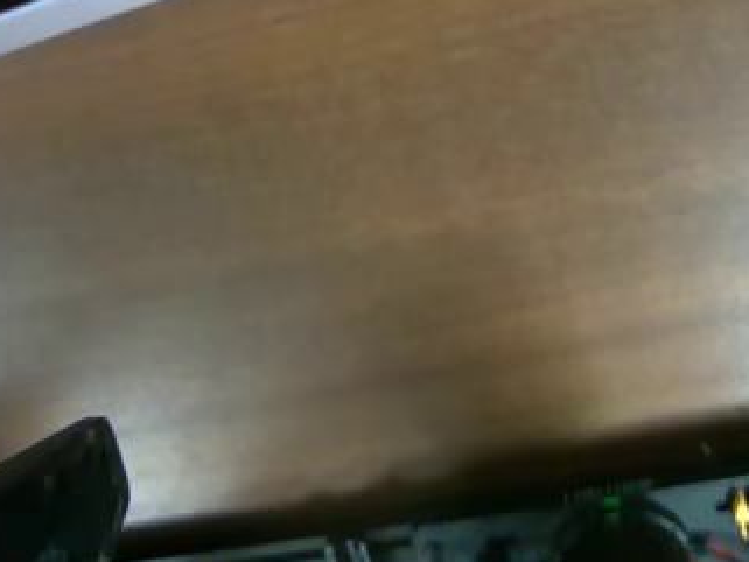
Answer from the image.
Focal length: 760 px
To line up with the container at (24, 8), the gripper must shift left.
Counting only the direction the gripper points, the container at (24, 8) is ahead of the jaw tips by 7.0 inches.
As shown by the wrist cam, the gripper reaches the container at (24, 8) in aim by moving up.
